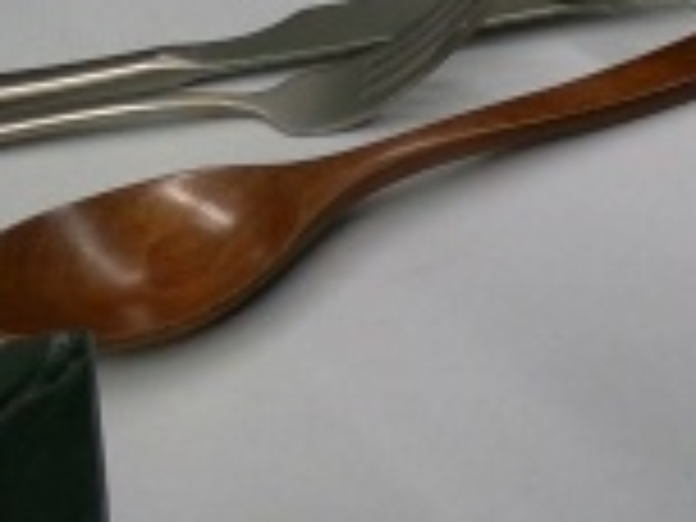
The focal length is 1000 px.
the spoon seen at (263, 208) vs pixel (318, 492) nearer = pixel (318, 492)
the spoon seen at (263, 208) → pixel (464, 437) length = 62 mm
range to pixel (574, 373) = 165 mm
camera range to pixel (583, 222) = 187 mm
